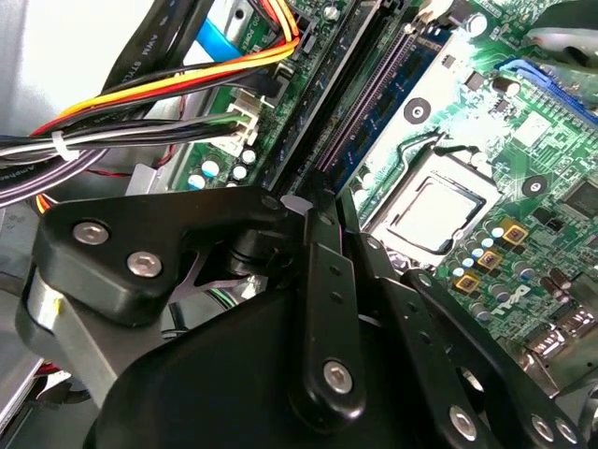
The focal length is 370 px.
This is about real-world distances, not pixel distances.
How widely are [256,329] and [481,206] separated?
14.8cm

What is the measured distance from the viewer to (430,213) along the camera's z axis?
7.21 inches

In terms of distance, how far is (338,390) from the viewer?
0.210 feet

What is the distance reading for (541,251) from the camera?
0.665ft

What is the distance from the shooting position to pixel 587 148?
173mm

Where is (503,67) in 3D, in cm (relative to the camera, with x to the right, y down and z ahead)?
(8.0, -5.9, 14.2)

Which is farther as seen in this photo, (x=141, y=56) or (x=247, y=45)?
(x=247, y=45)

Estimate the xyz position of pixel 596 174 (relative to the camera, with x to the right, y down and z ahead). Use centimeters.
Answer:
(14.7, -2.3, 18.0)

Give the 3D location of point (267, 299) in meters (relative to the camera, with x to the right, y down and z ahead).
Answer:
(-0.007, 0.018, 0.088)

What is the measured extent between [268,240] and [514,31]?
13.1 centimetres

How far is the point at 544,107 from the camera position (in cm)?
16.3

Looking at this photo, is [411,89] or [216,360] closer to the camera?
[216,360]

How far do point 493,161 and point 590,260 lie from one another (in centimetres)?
9.3

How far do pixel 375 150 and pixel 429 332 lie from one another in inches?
3.95

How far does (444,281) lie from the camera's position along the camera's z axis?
210mm

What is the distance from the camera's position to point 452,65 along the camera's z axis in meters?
0.153

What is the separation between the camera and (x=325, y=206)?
0.455 feet

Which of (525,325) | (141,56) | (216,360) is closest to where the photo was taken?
(216,360)

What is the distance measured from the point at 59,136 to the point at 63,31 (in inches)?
3.44

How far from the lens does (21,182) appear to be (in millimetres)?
117

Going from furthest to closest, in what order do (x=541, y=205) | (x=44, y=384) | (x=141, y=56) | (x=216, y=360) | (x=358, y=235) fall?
(x=541, y=205) → (x=44, y=384) → (x=358, y=235) → (x=141, y=56) → (x=216, y=360)

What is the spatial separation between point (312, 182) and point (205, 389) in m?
0.109

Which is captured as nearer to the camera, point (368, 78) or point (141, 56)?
point (141, 56)
